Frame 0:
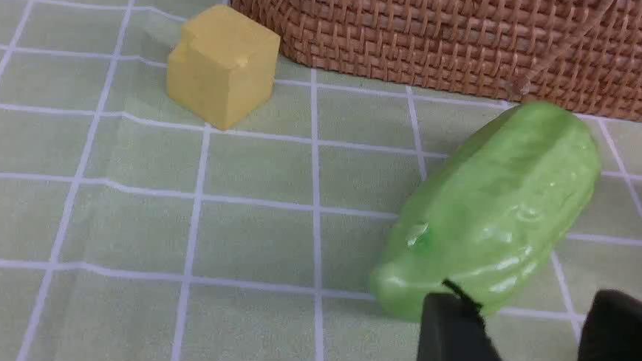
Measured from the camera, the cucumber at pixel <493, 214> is 225 millimeters away.
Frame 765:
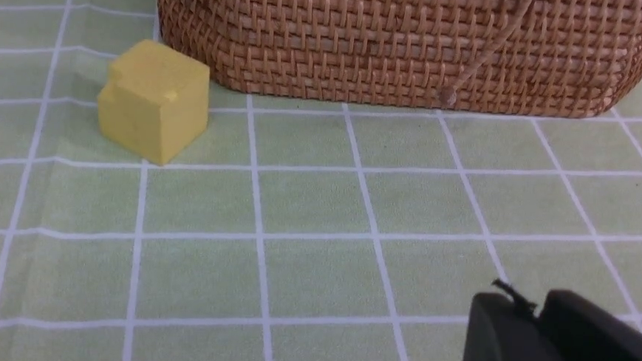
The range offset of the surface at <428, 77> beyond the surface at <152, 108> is 61 millimeters.
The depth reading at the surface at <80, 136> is 290 millimeters.
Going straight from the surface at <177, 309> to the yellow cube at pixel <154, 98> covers 86 millimeters.
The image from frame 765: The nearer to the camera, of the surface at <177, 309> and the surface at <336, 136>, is the surface at <177, 309>.
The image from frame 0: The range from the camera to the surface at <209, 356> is 217 millimeters.
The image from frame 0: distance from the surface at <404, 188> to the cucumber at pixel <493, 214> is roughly 66 millimeters
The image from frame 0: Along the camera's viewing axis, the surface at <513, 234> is 225 millimeters out.
